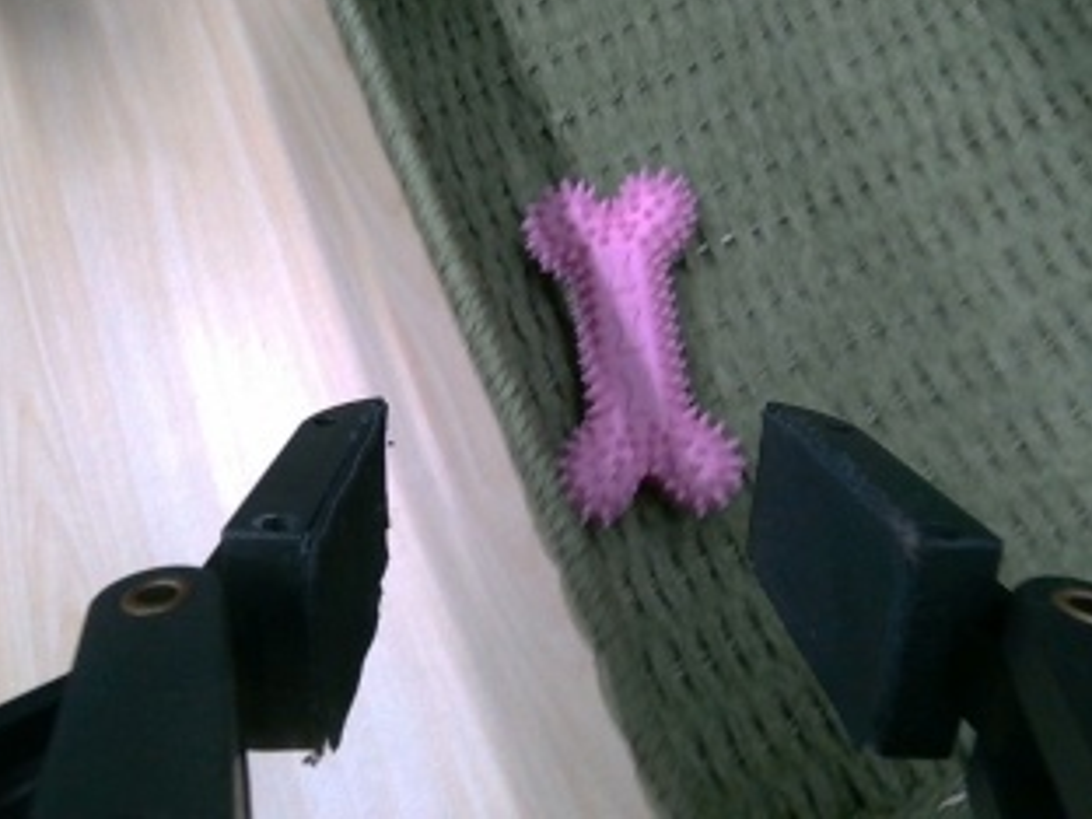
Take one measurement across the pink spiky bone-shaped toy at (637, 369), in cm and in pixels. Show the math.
Actual size ≈ 9.7 cm
Edge pixels: (610, 197), (655, 484)
Apparent size = √((655 − 610)² + (484 − 197)²) = 291 px
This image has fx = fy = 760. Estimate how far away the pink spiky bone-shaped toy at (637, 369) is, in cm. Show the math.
Depth = focal length × actual size / apparent size = 760 × 9.7 / 291 = 25.3 cm
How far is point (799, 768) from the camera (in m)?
0.228
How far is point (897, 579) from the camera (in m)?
0.071
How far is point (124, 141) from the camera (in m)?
0.328
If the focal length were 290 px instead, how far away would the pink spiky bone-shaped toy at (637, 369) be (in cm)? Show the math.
Depth = focal length × actual size / apparent size = 290 × 9.7 / 291 = 9.7 cm
